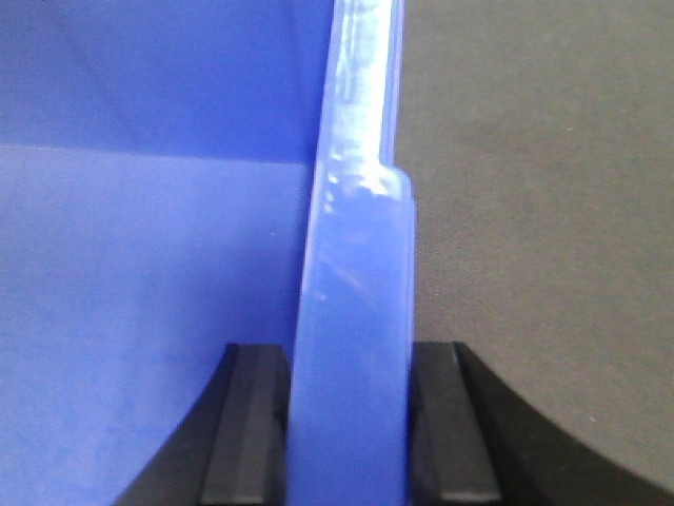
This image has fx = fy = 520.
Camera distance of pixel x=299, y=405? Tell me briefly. Roughly 10.1 cm.
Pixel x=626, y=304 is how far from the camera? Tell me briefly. The depth is 40.4 cm.
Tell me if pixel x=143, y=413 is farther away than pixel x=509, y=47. no
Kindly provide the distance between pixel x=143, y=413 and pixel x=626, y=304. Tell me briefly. About 35.0 cm, straight-line.
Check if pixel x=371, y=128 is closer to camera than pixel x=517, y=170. yes
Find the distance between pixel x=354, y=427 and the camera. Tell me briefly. Pixel x=354, y=427 sits about 10.0 cm away.
